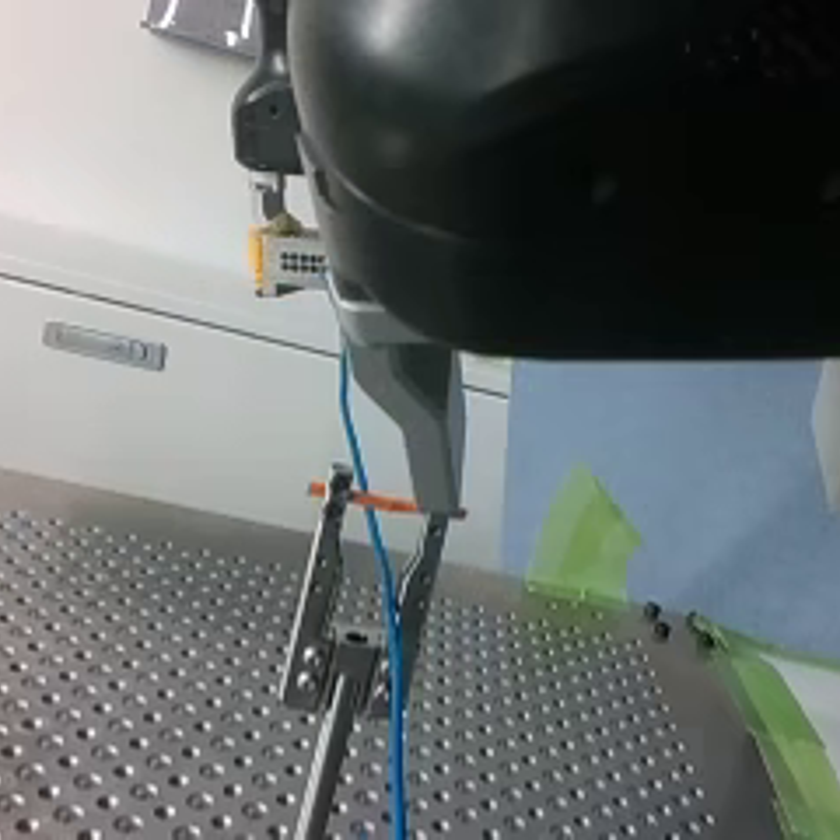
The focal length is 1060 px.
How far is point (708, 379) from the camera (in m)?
1.119
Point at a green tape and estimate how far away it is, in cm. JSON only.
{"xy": [589, 533], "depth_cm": 73.1}
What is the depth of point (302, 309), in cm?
118.7
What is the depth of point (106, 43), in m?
1.251
